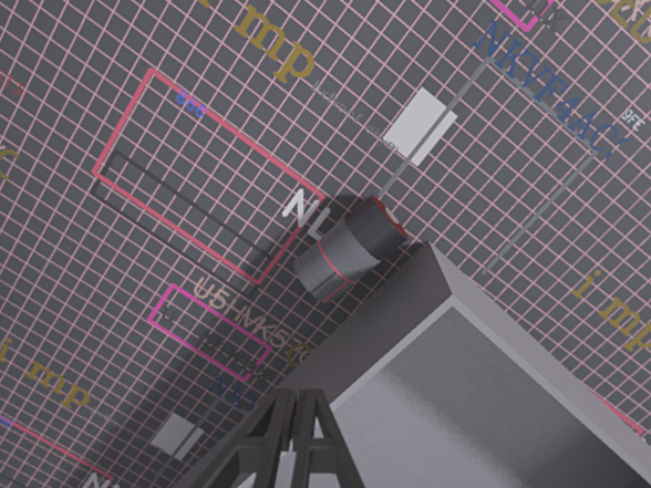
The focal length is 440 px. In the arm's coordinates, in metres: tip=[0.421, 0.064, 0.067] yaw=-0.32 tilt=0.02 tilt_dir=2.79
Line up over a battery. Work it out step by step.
Battery: pixel (350, 250)
Going straight down, the gripper lands at: (329, 254)
Error right in the image ≈ 0.012 m
Error up in the image ≈ 0.003 m
Image right, in the arm's axes = (cos(yaw), sin(yaw)) = (cos(-0.32), sin(-0.32)) = (0.949, -0.315)
Image up, in the arm's axes = (-sin(yaw), cos(yaw)) = (0.315, 0.949)
Move = error right · image right + error up · image up = 0.012 · (0.949, -0.315) + 0.003 · (0.315, 0.949) = (0.012, -0.001) m
Goal = tip + move = (0.421, 0.064) + (0.012, -0.001) = (0.433, 0.063) m
Distance to move = √(0.012² + (-0.001)²) = 0.012 m
Lined up before moving (within 0.02 m)? 0.012 < 0.02, so yes
